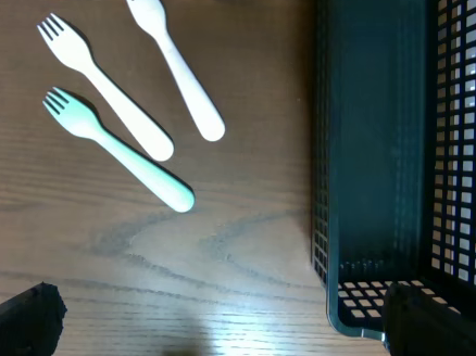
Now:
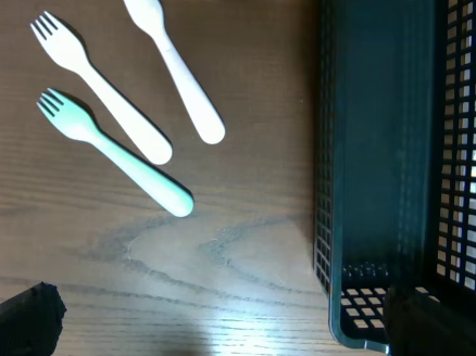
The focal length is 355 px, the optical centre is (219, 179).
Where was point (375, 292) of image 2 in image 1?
[372, 285]
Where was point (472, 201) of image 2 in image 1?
[464, 194]
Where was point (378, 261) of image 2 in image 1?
[375, 256]
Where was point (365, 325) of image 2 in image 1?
[362, 314]
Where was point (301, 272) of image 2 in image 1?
[299, 267]
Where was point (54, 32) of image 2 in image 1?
[61, 33]
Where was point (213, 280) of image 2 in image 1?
[214, 275]
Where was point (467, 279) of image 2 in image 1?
[461, 271]
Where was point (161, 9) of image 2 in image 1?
[163, 11]
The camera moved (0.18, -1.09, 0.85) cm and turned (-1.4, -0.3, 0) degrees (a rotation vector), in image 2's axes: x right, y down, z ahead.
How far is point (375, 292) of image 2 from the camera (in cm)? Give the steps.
Same point in image 1: (372, 285)
Lens distortion: small
Corrected for the turn = (372, 285) rotated by (1.4, 0.3, 0) degrees = (373, 276)
Disparity in y = 276 - 292 = -16 px
Pixels from centre = 276 - 179 = 97 px
Depth = (focal length * move down - pixels from centre * move ahead) / disparity = (355 * (-1.09) - 97 * 0.85) / (-16) = (-386.95 - 82.45) / (-16) = -469.4 / (-16) = 29.3 cm
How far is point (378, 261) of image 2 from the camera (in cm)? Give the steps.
Same point in image 1: (375, 256)
Lens distortion: small
Corrected for the turn = (375, 256) rotated by (1.4, 0.3, 0) degrees = (376, 247)
Disparity in y = 247 - 261 = -14 px
Pixels from centre = 247 - 179 = 68 px
Depth = (focal length * move down - pixels from centre * move ahead) / disparity = (355 * (-1.09) - 68 * 0.85) / (-14) = (-386.95 - 57.8) / (-14) = -444.75 / (-14) = 31.8 cm
